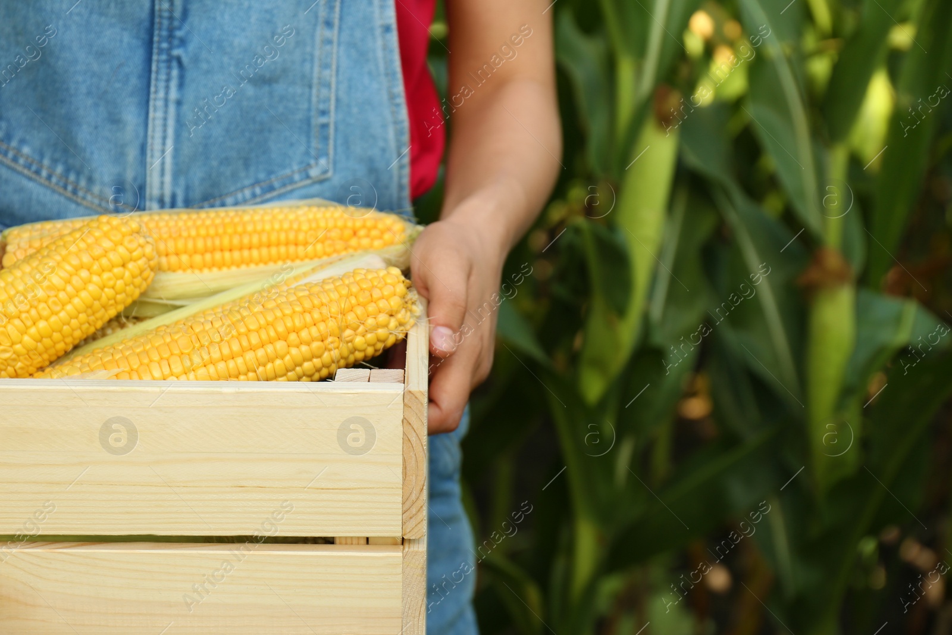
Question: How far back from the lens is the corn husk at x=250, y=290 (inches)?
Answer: 19.6

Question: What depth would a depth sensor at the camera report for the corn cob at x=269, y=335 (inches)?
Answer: 17.4

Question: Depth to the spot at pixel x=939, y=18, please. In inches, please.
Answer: 29.0

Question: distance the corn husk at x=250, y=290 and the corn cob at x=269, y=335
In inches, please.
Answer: 2.5

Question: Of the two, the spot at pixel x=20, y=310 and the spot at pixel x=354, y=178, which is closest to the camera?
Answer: spot at pixel x=20, y=310

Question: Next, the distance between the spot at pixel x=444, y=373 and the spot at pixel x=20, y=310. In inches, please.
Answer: 7.4

